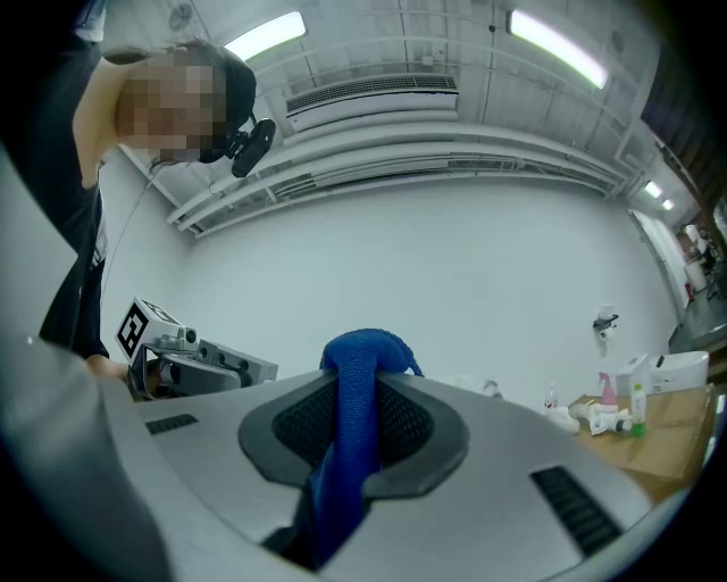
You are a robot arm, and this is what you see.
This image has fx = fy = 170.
sensor-to-pixel (283, 249) distance (feet) ... 4.4
which farther pixel (203, 276) vs pixel (311, 287) ... pixel (203, 276)
distance from pixel (283, 249) to pixel (374, 164) (feet) ... 3.5
foreground pick, pixel (353, 134) vs pixel (374, 164) ... pixel (353, 134)
closer to camera (pixel (277, 292) vs pixel (208, 206)) ... pixel (277, 292)
distance from pixel (311, 287) to pixel (208, 206) (feet) ... 5.2
